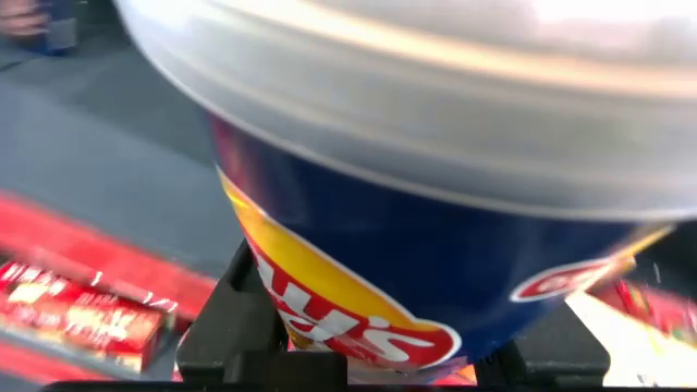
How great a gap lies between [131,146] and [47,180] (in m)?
0.079

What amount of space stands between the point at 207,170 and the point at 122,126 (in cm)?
9.8

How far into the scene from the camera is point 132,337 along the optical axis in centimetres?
51.6

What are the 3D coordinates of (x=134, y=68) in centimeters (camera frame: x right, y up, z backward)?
(-26.1, 15.8, -43.6)

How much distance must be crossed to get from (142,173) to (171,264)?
10.6 centimetres

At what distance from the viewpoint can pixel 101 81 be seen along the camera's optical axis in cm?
39.9

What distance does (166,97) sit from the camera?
42.6 centimetres

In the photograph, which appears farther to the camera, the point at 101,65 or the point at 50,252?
the point at 101,65

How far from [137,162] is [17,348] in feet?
1.560

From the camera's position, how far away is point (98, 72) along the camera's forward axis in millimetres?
406

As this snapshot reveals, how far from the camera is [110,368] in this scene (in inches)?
23.60

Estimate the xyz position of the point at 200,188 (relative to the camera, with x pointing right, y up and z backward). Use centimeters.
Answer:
(-14.8, 0.7, -36.2)

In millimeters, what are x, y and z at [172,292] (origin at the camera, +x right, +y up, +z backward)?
(-148, -83, -302)

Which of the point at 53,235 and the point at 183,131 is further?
the point at 183,131

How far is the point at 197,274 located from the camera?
0.300 m

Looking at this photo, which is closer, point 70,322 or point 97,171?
point 97,171

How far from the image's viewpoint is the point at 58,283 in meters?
0.506

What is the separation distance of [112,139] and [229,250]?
168mm

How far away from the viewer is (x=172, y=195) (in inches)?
13.48

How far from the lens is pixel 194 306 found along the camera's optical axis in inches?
11.99

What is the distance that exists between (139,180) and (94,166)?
0.040m
